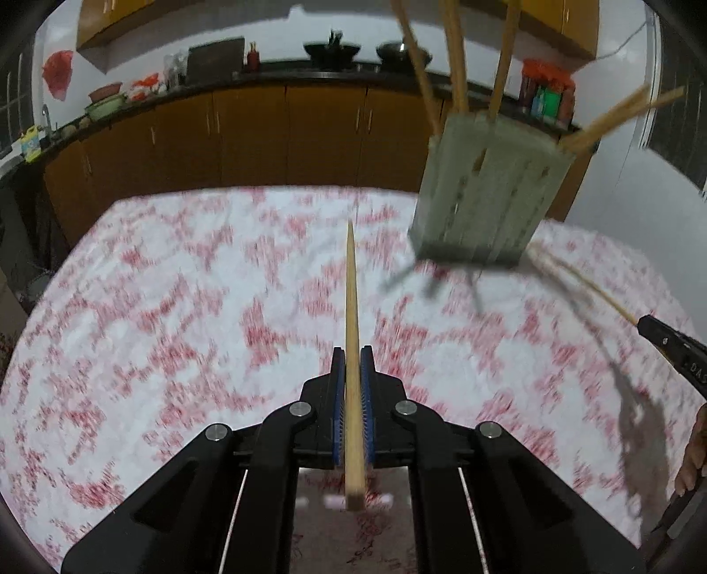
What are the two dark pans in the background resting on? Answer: The two dark pans are resting on the dark kitchen countertop.
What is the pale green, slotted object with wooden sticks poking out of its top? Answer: It is a utensil holder.
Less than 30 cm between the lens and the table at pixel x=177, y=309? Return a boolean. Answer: True
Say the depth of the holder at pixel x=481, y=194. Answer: 20.8 cm.
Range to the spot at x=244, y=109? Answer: 105.2 cm.
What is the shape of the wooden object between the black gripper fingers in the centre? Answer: Long, thin and tapered
